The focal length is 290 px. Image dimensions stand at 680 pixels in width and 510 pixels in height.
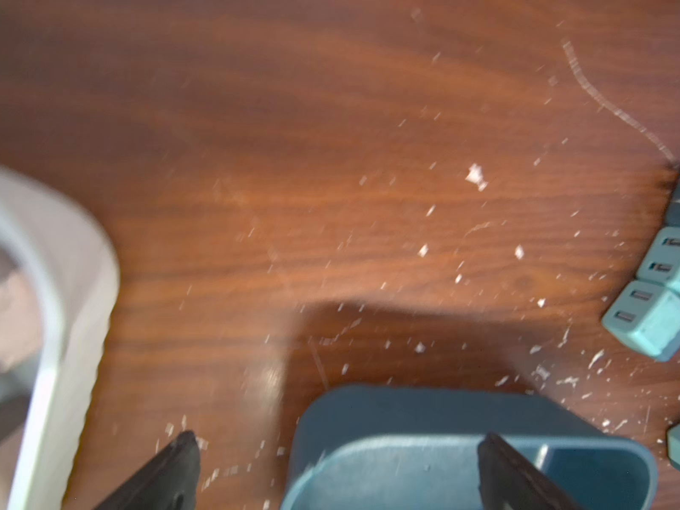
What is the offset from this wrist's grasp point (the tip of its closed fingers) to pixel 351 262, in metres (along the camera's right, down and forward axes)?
(0.009, -0.050, 0.087)

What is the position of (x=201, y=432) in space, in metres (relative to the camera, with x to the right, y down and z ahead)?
(-0.093, 0.112, 0.185)

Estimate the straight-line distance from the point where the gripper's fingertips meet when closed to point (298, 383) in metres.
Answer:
0.11

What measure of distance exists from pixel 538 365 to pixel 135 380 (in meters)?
0.29

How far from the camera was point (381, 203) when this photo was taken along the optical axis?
17.6cm

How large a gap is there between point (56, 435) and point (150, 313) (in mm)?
62

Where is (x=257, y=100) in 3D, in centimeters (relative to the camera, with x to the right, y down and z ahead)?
(-4.3, -7.5, 15.2)

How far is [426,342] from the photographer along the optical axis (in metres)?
0.20

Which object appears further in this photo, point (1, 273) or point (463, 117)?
point (463, 117)

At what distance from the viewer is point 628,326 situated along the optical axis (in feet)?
0.69

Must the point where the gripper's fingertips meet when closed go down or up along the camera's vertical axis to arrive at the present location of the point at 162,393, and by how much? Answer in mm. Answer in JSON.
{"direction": "down", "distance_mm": 27}

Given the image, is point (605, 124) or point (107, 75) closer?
point (107, 75)

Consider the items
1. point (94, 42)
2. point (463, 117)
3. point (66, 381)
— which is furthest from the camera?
point (463, 117)

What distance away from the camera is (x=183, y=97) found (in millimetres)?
145

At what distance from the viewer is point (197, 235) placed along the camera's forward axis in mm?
160

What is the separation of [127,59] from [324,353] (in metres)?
0.18

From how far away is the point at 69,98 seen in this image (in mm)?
136

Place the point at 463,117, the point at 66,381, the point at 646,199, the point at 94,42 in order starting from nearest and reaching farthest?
the point at 66,381
the point at 94,42
the point at 463,117
the point at 646,199

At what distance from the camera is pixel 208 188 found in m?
0.16

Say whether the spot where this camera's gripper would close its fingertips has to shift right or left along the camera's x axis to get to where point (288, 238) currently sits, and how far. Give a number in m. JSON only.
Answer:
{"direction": "left", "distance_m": 0.029}

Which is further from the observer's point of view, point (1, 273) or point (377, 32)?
point (377, 32)

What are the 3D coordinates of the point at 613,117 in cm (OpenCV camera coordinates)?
(17.5, -8.2, 19.0)

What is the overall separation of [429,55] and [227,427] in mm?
247

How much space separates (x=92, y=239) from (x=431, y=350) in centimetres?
21.1

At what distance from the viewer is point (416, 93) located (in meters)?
0.17

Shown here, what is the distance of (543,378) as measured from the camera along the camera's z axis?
23.0 cm

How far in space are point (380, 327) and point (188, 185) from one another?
141 millimetres
